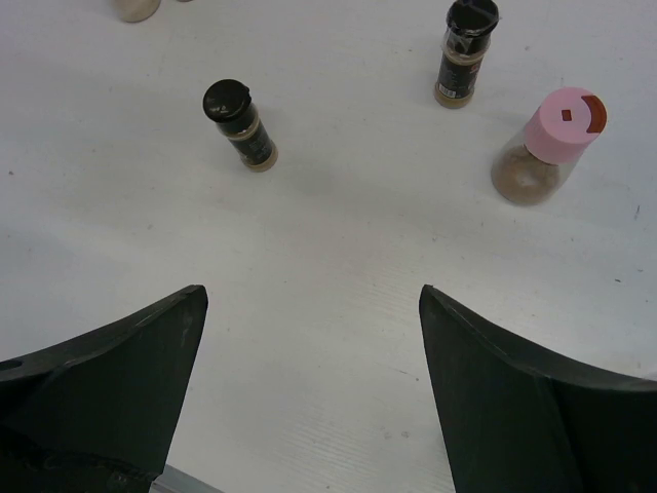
Query: The dark jar at x=467, y=51 — left of the gripper or not?
Result: nope
Query: From the fingertips, how far forward (along the gripper axis) is the dark jar at x=467, y=51? Measure in cm. Number only.
Result: 26.7
